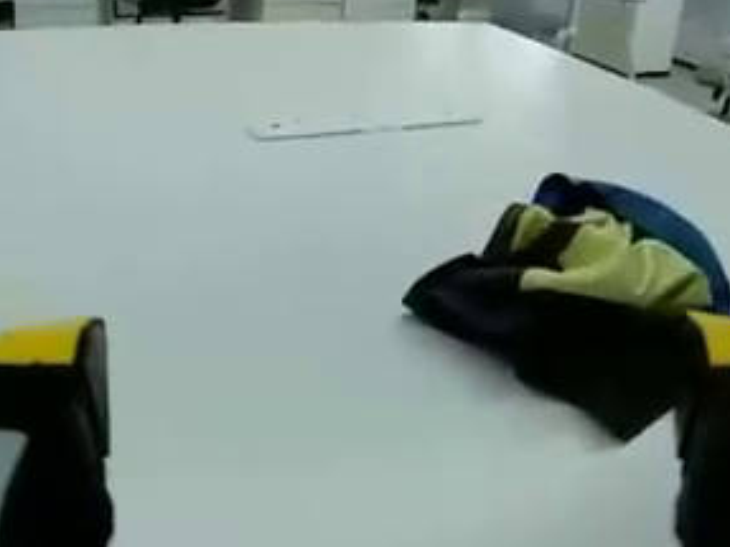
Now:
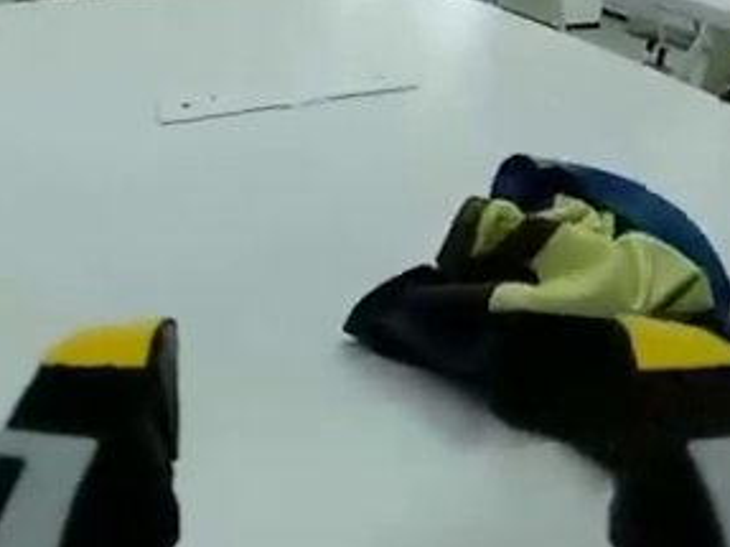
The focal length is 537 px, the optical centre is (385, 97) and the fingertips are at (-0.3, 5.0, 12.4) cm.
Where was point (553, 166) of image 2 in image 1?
[583, 183]
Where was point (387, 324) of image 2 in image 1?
[441, 297]
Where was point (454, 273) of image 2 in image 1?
[496, 262]
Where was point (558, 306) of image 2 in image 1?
[574, 287]
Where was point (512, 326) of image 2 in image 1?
[542, 304]
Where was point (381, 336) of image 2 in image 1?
[435, 308]
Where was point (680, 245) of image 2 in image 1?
[686, 251]
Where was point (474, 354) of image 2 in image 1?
[506, 325]
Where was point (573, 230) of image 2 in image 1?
[593, 231]
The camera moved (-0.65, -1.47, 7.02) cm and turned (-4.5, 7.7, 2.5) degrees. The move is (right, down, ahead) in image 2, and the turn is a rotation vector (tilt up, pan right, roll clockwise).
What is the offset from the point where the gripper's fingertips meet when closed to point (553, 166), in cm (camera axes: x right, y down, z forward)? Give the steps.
Match in image 1: (583, 183)
Lens distortion: too large to triangulate
Depth by eye: about 31.6 cm
Right of the camera: about 10.3 cm
Down from the camera: about 4.2 cm
From the fingertips = (right, down, depth) - fingertips = (10.3, 4.2, 31.6) - (-0.3, 5.0, 12.4) = (10.6, -0.8, 19.2) cm
Would closing now pinch that exact spot? no
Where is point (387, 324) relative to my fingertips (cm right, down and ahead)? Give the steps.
Match in image 1: (441, 297)
Lens distortion: small
Without the rotation = (441, 297) rotated by (4.5, -7.7, -2.5) degrees = (376, 248)
Disparity in y = 248 - 324 = -76 px
Pixels from centre = 248 - 97 = 151 px
Depth = (focal length * move down - pixels from centre * move ahead) / disparity = (537 * (-1.47) - 151 * 7.02) / (-76) = (-789.39 - 1060.02) / (-76) = -1849.41 / (-76) = 24.3 cm
Right of the camera: about 0.1 cm
Down from the camera: about 10.9 cm
From the fingertips = (right, down, depth) - fingertips = (0.1, 10.9, 24.3) - (-0.3, 5.0, 12.4) = (0.4, 5.9, 11.9) cm
Would closing now pinch that exact spot? no
